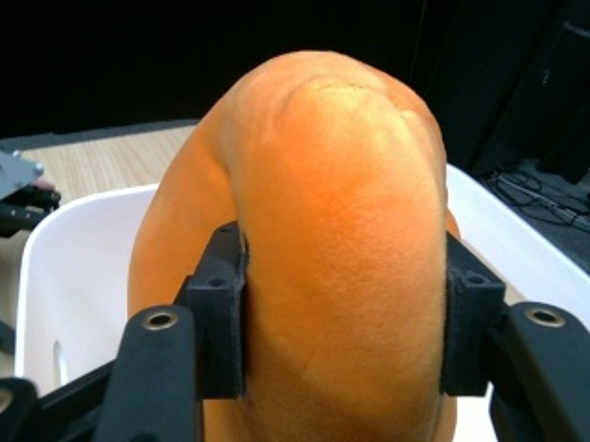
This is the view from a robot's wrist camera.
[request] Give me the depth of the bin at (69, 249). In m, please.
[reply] Around 0.19 m.
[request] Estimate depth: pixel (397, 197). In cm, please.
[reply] Maybe 7 cm.
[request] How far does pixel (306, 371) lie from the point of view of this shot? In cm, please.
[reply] I'd estimate 7 cm.
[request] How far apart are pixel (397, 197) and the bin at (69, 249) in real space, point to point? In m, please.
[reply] Looks like 0.18 m.
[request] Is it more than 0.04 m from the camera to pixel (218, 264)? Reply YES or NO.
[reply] YES.
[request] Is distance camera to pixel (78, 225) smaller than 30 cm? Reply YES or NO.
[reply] YES.
